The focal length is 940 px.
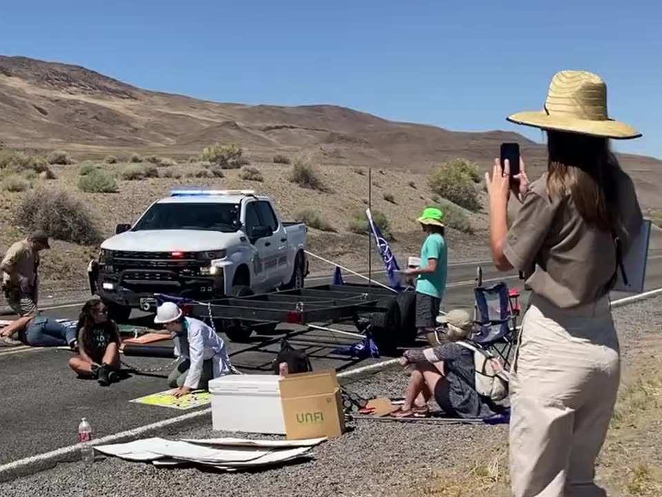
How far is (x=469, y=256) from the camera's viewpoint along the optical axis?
3462cm

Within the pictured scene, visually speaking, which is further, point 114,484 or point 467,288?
point 467,288

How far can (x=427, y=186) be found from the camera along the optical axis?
187 feet

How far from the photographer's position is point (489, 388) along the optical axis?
8017mm

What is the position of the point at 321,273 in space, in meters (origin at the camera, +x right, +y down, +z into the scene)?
(-0.27, 0.65, 24.97)

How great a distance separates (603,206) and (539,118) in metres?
0.41

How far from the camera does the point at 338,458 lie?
680 centimetres

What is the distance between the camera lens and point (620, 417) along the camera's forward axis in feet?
24.3

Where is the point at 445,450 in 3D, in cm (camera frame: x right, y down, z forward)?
(85, 150, 706)

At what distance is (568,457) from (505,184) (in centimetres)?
103

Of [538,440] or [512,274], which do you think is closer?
[538,440]

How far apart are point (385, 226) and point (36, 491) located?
3246 centimetres

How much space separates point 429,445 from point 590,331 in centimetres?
399

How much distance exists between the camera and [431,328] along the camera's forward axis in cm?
1048

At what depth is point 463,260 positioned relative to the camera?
31.6 meters

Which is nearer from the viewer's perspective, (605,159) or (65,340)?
(605,159)

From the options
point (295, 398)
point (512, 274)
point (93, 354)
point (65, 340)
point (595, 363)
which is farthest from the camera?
point (512, 274)

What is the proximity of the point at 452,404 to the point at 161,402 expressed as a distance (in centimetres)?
274

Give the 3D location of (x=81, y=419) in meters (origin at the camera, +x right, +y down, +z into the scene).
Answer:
(-2.17, 1.48, 8.09)

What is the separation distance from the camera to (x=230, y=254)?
13214 mm

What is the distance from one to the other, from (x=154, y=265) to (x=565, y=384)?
397 inches

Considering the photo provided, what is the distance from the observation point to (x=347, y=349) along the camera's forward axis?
38.4 ft

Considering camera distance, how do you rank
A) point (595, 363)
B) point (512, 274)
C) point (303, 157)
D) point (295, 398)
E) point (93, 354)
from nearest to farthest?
1. point (595, 363)
2. point (295, 398)
3. point (93, 354)
4. point (512, 274)
5. point (303, 157)
